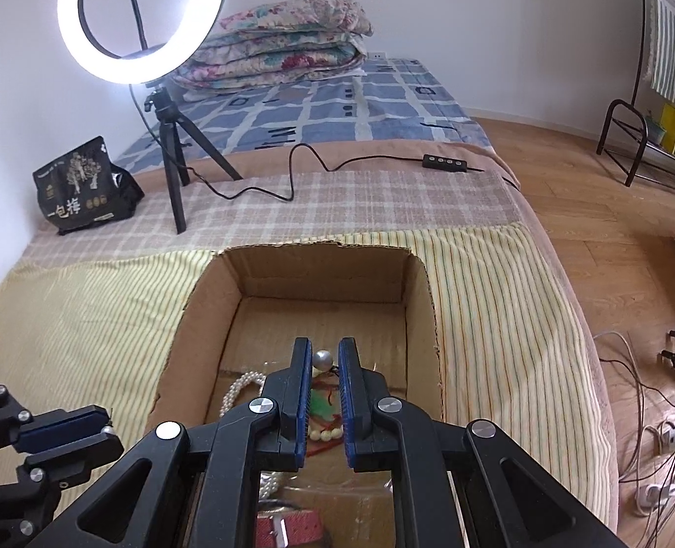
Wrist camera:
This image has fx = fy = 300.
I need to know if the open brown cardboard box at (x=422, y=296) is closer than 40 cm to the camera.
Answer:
Yes.
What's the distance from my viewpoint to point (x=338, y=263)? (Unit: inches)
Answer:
Approximately 9.6 in.
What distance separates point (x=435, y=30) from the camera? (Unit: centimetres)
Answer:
The camera is 104.5 cm from point (x=435, y=30).
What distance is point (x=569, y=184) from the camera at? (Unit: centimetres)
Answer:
93.8 cm, roughly.
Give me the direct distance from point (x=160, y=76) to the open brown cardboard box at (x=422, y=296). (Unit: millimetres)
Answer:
My estimate is 380 mm.
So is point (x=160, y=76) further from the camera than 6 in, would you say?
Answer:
Yes.
